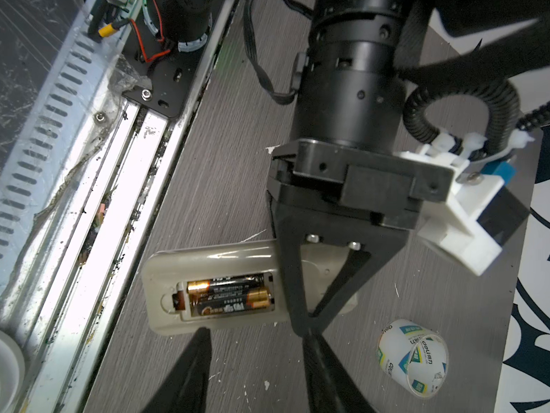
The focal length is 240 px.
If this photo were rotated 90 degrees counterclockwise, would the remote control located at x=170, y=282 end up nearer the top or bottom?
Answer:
Bottom.
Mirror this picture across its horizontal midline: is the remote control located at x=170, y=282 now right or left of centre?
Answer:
Left.
